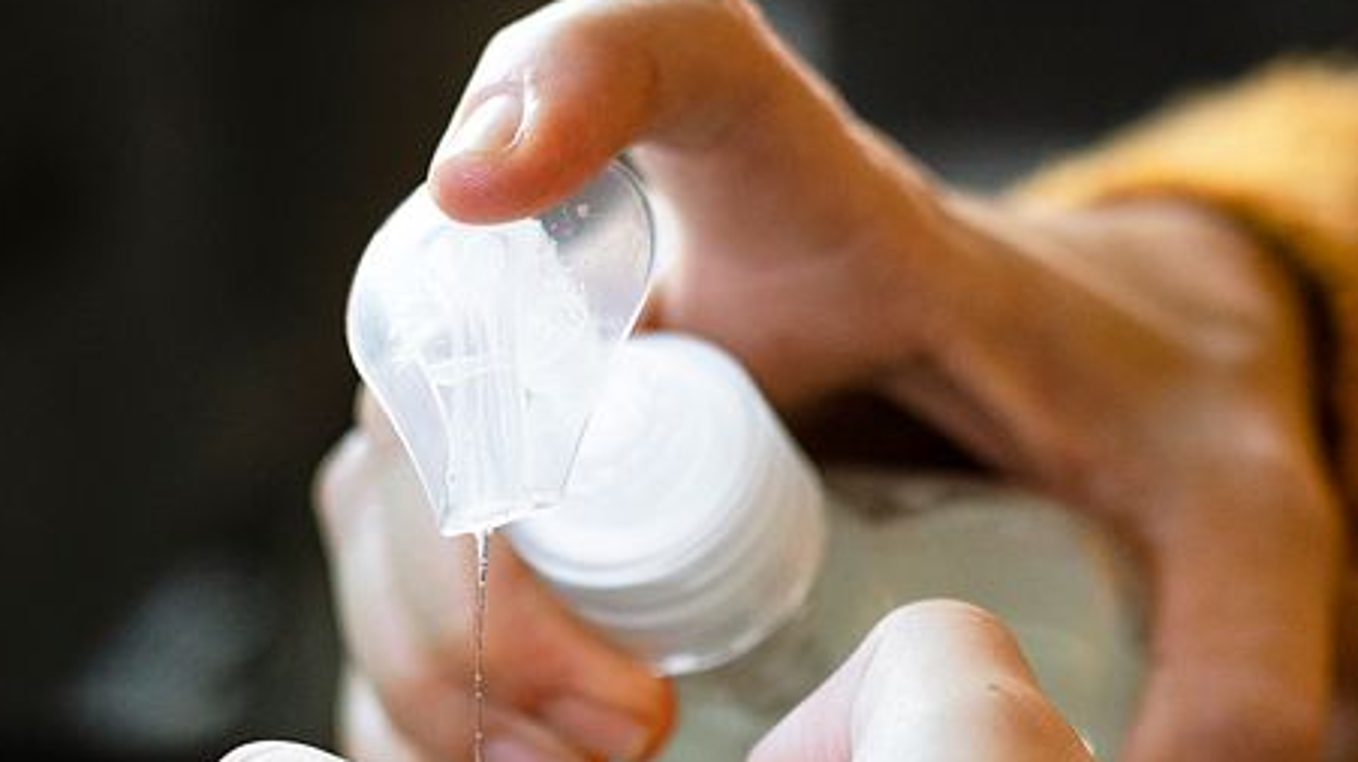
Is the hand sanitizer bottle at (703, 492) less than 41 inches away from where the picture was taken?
yes
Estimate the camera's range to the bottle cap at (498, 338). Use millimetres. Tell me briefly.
The range from the camera to the bottle cap at (498, 338) is 437 millimetres.
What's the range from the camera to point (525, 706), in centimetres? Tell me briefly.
The depth of point (525, 706) is 48.8 centimetres.
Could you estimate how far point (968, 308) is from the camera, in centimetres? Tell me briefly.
The depth of point (968, 308) is 50.7 centimetres.
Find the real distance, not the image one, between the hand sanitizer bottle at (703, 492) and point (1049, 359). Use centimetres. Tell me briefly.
The distance from the hand sanitizer bottle at (703, 492) to point (1049, 359) is 6.6 centimetres.
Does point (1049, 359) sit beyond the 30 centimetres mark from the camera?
yes
